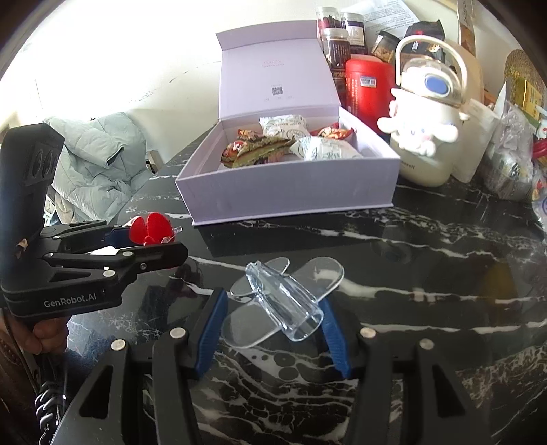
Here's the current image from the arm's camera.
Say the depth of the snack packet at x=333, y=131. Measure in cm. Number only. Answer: 28.1
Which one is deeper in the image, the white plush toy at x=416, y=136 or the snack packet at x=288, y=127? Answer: snack packet
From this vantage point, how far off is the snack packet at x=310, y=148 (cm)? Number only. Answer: 21.7
